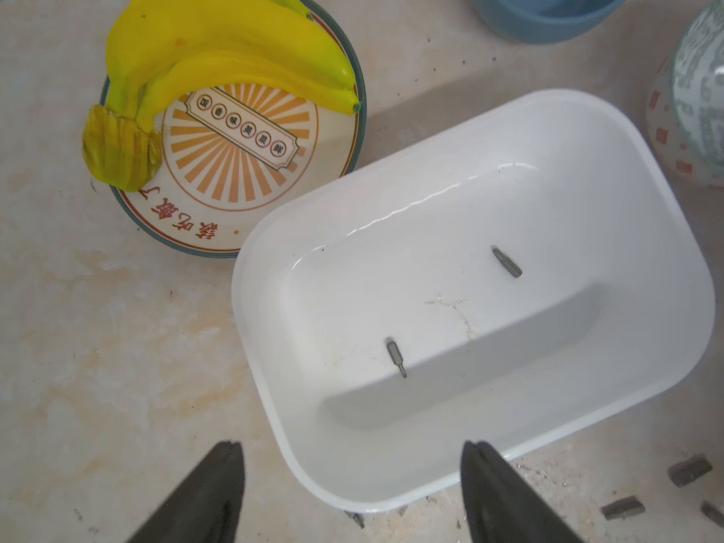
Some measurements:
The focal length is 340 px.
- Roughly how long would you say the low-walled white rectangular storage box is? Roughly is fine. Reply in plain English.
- Around 24 cm, longest side.
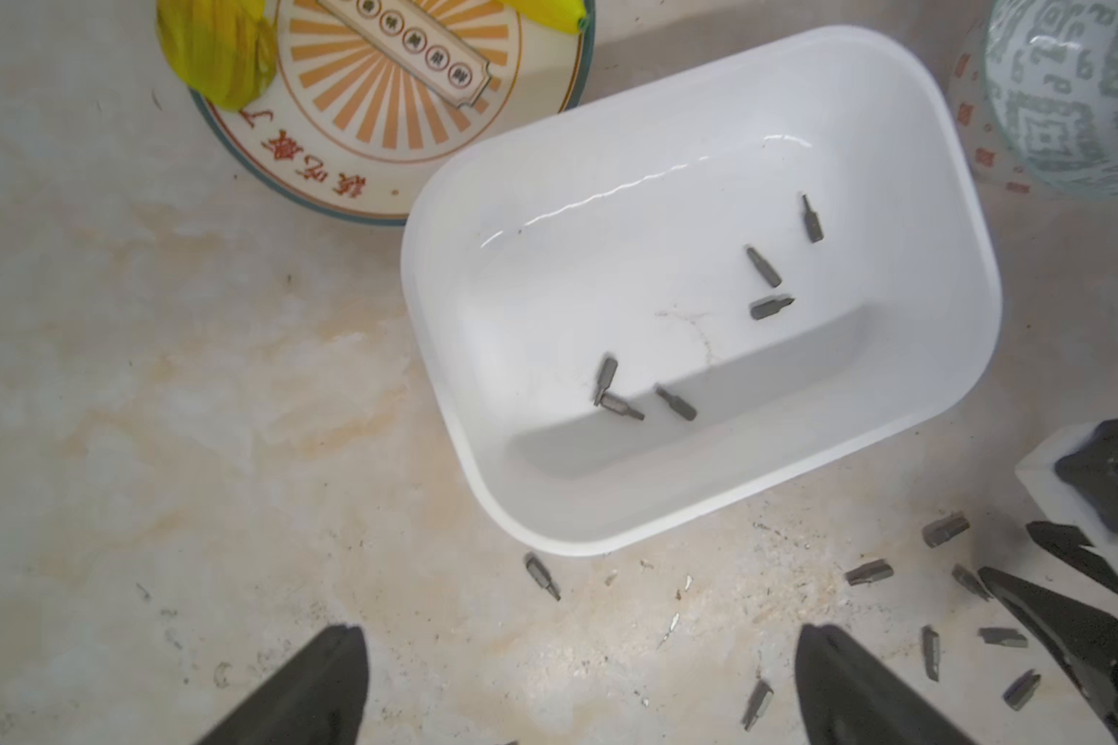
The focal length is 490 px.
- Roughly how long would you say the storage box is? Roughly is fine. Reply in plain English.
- Around 24 cm, longest side.
